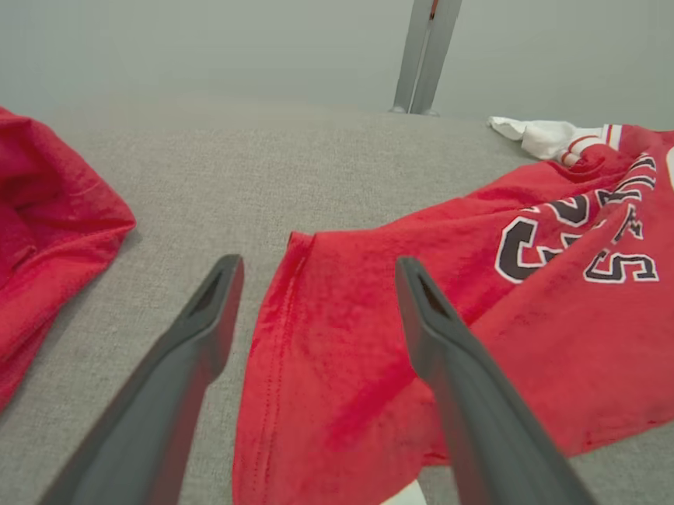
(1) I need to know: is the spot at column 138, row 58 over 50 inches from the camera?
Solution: No
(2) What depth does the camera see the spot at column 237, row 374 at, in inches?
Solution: 7.3 inches from the camera.
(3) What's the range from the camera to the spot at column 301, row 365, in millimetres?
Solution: Looks like 188 millimetres.
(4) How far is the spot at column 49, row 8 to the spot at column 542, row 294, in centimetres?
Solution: It's about 85.7 centimetres.
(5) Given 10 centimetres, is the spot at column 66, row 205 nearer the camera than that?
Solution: No
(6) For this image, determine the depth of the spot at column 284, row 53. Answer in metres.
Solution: Its depth is about 0.679 metres.
